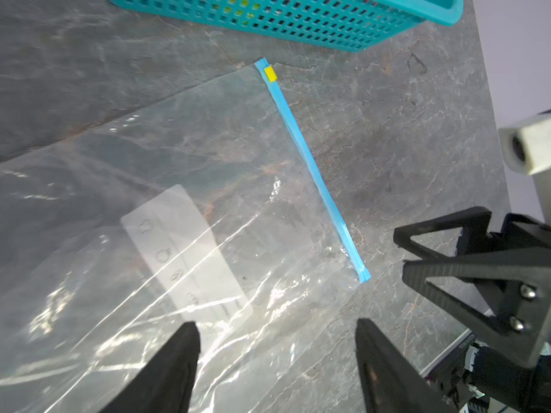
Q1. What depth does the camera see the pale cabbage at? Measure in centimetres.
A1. The camera can't see the pale cabbage from here.

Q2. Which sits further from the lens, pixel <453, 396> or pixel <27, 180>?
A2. pixel <453, 396>

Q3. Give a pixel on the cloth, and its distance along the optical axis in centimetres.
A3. This photo doesn't show any cloth.

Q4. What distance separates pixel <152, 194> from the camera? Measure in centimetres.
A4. 19 cm

